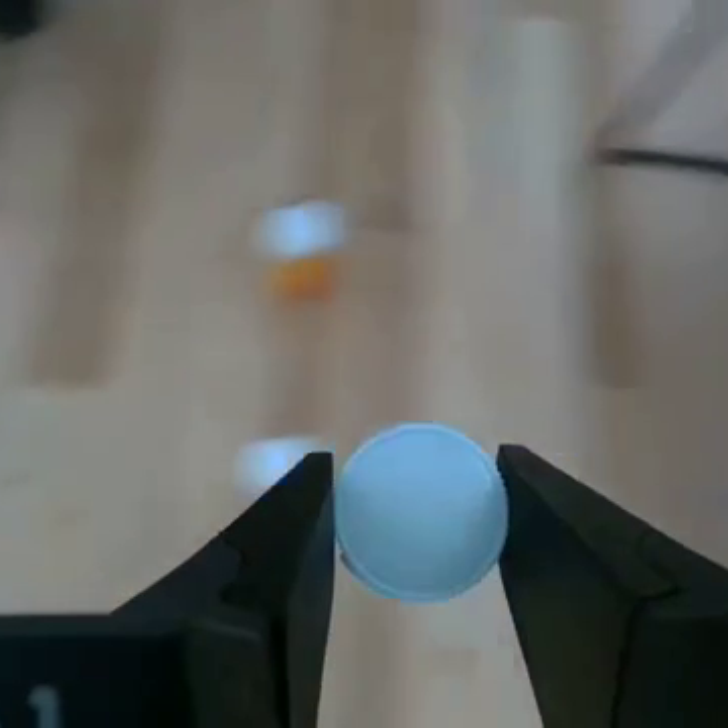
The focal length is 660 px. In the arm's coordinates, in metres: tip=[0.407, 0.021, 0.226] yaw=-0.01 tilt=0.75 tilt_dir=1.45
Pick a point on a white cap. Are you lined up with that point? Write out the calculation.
White cap: pixel (419, 484)
Where the gripper would land if it went straight down: (410, 479)
Offset right in the picture ≈ -0.003 m
Offset up in the picture ≈ -0.005 m
Picture right, in the arm's axes = (cos(yaw), sin(yaw)) = (cos(-0.01), sin(-0.01)) = (1.000, -0.010)
Picture up, in the arm's axes = (-sin(yaw), cos(yaw)) = (0.010, 1.000)
Move = offset right × picture right + offset up × picture up = -0.003 × (1.000, -0.010) + (-0.005) × (0.010, 1.000) = (-0.003, -0.005) m
New position = tip + move = (0.407, 0.021) + (-0.003, -0.005) = (0.404, 0.016) m
Distance to move = √((-0.003)² + (-0.005)²) = 0.006 m
Lined up (within 0.02 m)? 0.006 < 0.02, so yes
